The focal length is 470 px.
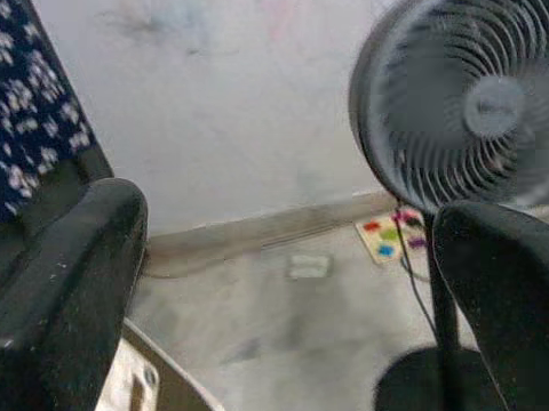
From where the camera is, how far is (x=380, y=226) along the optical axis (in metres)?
1.378

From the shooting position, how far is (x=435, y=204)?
524 mm

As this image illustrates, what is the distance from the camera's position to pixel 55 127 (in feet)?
3.224

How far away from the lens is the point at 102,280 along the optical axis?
0.073m

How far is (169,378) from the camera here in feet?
1.210

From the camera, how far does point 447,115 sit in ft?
1.592

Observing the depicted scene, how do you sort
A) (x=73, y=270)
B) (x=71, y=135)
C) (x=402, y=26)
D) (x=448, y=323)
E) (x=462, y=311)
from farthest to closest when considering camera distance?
(x=71, y=135) > (x=448, y=323) > (x=402, y=26) > (x=462, y=311) > (x=73, y=270)

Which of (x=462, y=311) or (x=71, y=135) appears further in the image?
(x=71, y=135)

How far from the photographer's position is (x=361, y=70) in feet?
1.547

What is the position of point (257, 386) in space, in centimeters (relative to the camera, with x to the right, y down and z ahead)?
(-3.7, 39.7, 103.8)

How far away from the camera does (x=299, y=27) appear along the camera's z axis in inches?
46.09

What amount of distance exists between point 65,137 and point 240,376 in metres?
0.660

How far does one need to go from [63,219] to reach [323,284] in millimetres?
1202

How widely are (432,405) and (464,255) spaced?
926 mm

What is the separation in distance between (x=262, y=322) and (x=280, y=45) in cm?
71.1

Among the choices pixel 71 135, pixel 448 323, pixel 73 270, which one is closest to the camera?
pixel 73 270

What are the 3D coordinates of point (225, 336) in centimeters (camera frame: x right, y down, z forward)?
(-12.2, 32.6, 117.5)

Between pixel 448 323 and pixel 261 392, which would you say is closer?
pixel 448 323

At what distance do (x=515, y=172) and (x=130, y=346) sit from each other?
17.03 inches

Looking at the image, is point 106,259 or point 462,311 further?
point 462,311

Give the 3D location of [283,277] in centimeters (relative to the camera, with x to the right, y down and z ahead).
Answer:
(2.3, 20.0, 130.1)

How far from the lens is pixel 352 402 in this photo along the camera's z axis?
37.94 inches

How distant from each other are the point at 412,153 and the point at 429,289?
73.2 centimetres
